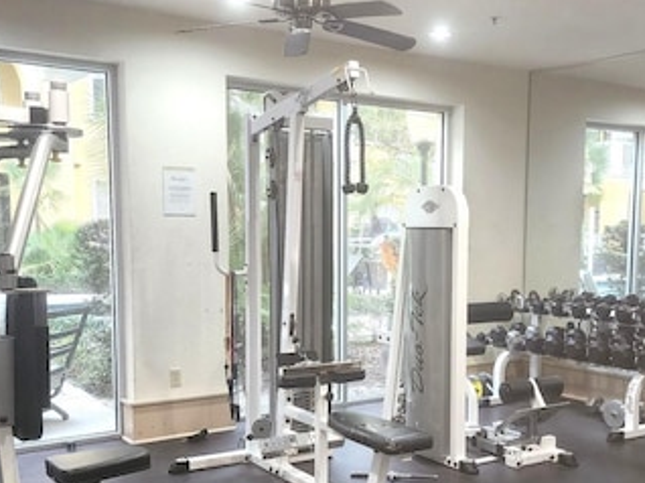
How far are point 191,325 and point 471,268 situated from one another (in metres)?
2.42

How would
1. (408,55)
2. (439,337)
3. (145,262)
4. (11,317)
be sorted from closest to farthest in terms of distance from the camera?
1. (11,317)
2. (439,337)
3. (145,262)
4. (408,55)

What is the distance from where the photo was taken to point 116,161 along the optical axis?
509cm

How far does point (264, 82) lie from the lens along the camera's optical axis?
5.51m

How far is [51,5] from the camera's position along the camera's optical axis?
4.79 meters

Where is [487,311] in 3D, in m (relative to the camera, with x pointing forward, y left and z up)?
(5.57, -1.20, -0.51)

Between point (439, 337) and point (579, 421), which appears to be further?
point (579, 421)

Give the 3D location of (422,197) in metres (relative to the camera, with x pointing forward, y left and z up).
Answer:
(4.34, -0.56, 0.24)

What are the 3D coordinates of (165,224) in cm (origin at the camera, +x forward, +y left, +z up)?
(510, 97, 9)

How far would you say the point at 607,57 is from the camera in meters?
5.97

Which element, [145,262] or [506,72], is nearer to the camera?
[145,262]

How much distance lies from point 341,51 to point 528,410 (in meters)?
2.89

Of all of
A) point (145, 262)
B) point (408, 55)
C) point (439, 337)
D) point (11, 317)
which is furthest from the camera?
point (408, 55)

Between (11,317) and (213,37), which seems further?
(213,37)

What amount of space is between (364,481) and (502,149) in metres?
3.43

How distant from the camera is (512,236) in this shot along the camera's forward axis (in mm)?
6603

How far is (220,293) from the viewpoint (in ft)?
17.4

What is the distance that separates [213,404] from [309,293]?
4.53ft

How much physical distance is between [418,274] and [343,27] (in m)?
1.34

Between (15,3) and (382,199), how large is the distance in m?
2.77

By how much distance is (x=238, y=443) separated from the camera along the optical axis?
16.2 ft

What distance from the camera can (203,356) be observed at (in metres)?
5.22

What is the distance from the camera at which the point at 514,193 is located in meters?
6.61
